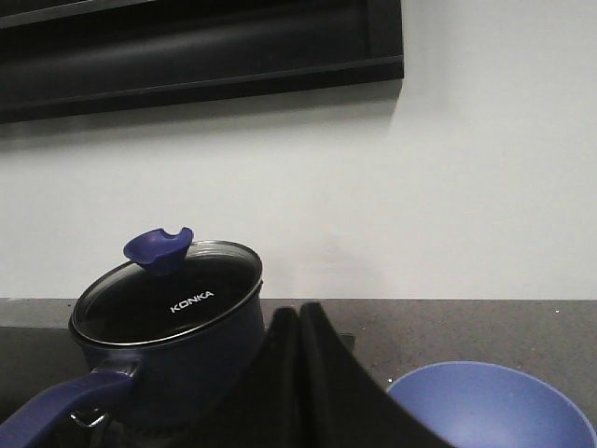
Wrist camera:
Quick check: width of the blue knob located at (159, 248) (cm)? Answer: 5.7 centimeters.
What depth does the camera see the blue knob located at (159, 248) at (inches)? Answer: 16.2 inches.
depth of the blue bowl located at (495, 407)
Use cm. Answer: 38.7 centimeters.
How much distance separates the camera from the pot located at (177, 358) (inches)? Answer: 14.0 inches.
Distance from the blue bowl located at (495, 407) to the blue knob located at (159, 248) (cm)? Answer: 32.0 centimeters.
